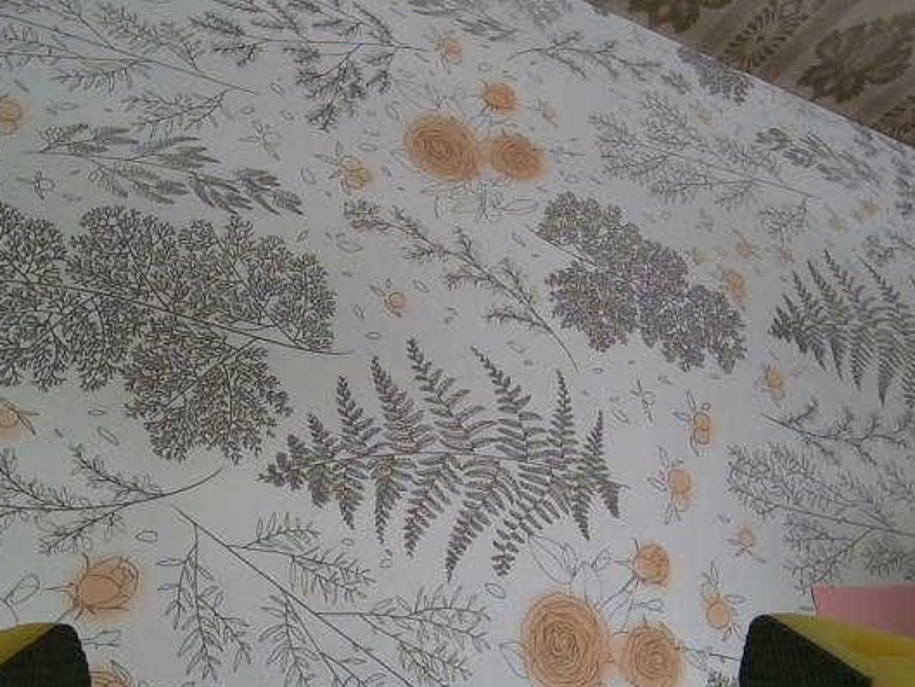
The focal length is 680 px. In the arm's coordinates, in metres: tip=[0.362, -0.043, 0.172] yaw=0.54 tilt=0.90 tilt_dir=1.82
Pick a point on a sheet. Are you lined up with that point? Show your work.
Sheet: pixel (883, 604)
Going straight down, the gripper lands at: (256, 670)
Offset right in the image ≈ 0.304 m
Offset up in the image ≈ 0.029 m
Image right, in the arm's axes = (cos(yaw), sin(yaw)) = (cos(0.54), sin(0.54)) = (0.858, 0.514)
Image up, in the arm's axes = (-sin(yaw), cos(yaw)) = (-0.514, 0.858)
Move = offset right × image right + offset up × image up = 0.304 × (0.858, 0.514) + 0.029 × (-0.514, 0.858) = (0.246, 0.181) m
Goal = tip + move = (0.362, -0.043) + (0.246, 0.181) = (0.608, 0.138) m
Distance to move = √(0.246² + 0.181²) = 0.305 m
Lined up (within 0.02 m)? 0.305 ≥ 0.02, so no
